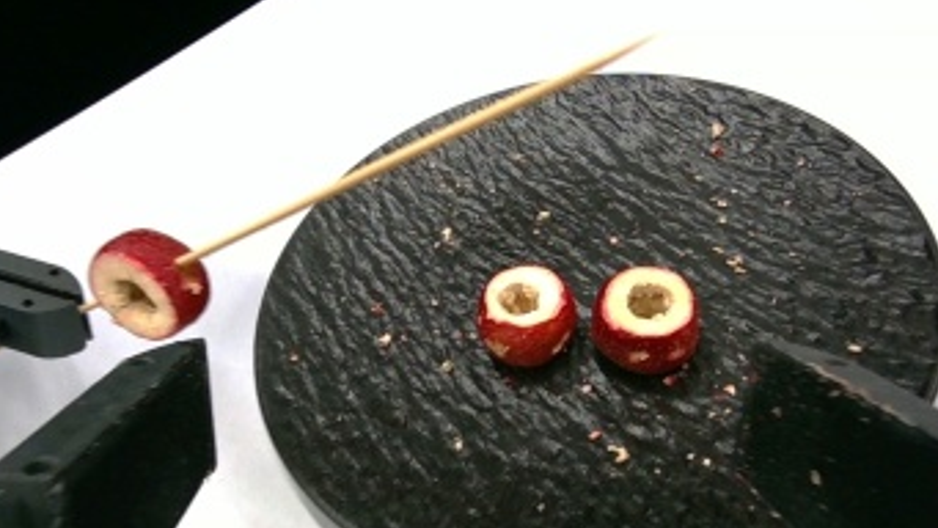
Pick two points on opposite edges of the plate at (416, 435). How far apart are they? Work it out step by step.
Actual size ≈ 19.2 cm
Opposite edges: (305, 489), (914, 207)
Size in the image = √((914 − 305)² + (489 − 207)²) = 671 px
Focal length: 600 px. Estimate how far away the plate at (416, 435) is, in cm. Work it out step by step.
Distance = focal length × actual size / size in the image = 600 × 19.2 / 671 = 17.2 cm
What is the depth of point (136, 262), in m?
0.15
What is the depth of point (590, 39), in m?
0.31
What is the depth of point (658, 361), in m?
0.17
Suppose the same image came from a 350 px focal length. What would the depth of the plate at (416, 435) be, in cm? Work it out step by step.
Distance = focal length × actual size / size in the image = 350 × 19.2 / 671 = 10.0 cm
